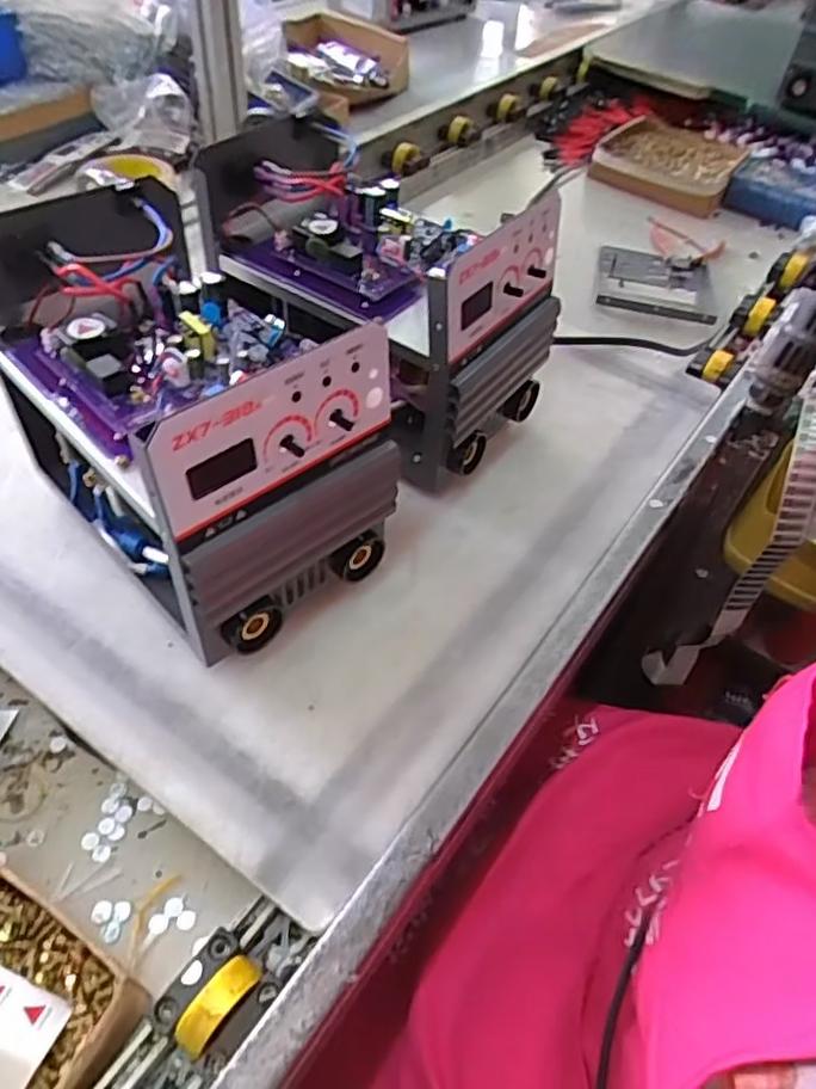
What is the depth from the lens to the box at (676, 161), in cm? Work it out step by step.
Opposite edges: (600, 140), (727, 187)
Physical span across the view ≈ 22.4 cm
Apparent span = √((727 - 600)² + (187 - 140)²) = 135 px
Focal length ≈ 730 px
Distance from the camera = focal length · physical span / apparent span = 730 · 22.4 / 135 = 121.1 cm
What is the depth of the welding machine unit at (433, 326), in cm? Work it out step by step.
Opposite edges: (196, 156), (530, 413)
Physical span across the view ≈ 33.7 cm
Apparent span = √((530 - 196)² + (413 - 156)²) = 421 px
Distance from the camera = focal length · physical span / apparent span = 730 · 33.7 / 421 = 58.4 cm
